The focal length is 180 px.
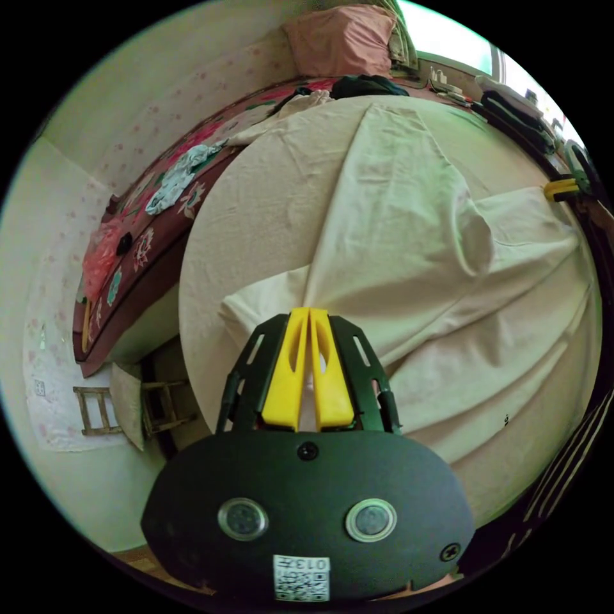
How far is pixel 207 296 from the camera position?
218 mm

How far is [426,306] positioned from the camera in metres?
0.143

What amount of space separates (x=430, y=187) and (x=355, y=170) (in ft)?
0.353

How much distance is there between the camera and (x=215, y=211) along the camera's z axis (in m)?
0.259

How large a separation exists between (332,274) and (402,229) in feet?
0.314

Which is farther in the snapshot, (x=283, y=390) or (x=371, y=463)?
(x=283, y=390)

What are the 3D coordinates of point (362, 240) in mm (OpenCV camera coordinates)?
(57, -77, 178)

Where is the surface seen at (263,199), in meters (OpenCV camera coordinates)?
(-0.069, -0.167, 0.233)

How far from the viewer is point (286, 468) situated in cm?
4.0

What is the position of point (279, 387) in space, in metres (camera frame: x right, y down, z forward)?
(-0.012, 0.031, 0.070)

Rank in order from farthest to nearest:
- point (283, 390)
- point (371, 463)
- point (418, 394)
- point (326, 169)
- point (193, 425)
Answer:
1. point (193, 425)
2. point (326, 169)
3. point (418, 394)
4. point (283, 390)
5. point (371, 463)

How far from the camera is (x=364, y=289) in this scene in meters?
0.160

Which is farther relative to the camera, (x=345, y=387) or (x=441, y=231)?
(x=441, y=231)

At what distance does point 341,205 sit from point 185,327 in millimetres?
264

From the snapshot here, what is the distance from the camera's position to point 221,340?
7.75 inches

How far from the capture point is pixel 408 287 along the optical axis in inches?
5.97

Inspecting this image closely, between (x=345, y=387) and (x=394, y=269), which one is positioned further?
(x=394, y=269)

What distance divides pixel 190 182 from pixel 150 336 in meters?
0.879

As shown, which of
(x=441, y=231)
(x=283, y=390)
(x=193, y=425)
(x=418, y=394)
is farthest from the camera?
(x=193, y=425)

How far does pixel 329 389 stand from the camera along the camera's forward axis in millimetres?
70

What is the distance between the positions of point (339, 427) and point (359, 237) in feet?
0.584

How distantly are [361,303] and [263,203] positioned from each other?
20.4cm

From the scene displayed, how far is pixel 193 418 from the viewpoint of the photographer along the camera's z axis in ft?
3.224
